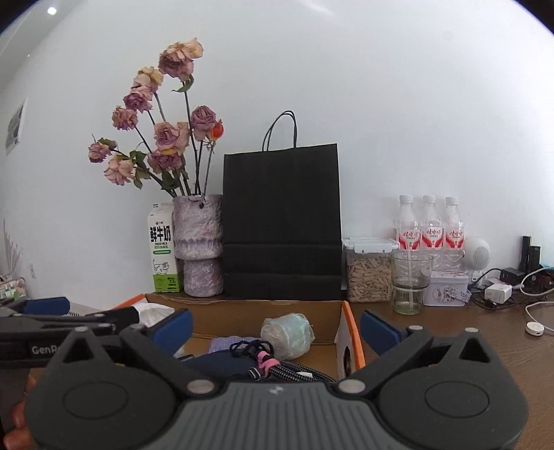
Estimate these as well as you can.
Compare the depth of the point at 407,342 and the point at 301,58; which is closer to the camera? Return JSON.
=> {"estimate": "point at 407,342"}
What distance separates the point at 483,262 from the camera, in mm? No need to be exact. Return JSON.
=> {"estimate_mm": 472}
the depth at the point at 242,326, in mm? No need to be exact. Return JSON.
=> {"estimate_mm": 369}
In this image, is the point at 356,68 over 800 mm away from the camera? Return JSON.
=> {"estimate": false}
depth of the point at 305,192
Answer in mm. No need to be exact. Return JSON.
=> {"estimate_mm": 504}
camera to the point at 242,246 distance pls
Answer in mm. No need to be exact. Return JSON.
=> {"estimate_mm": 549}
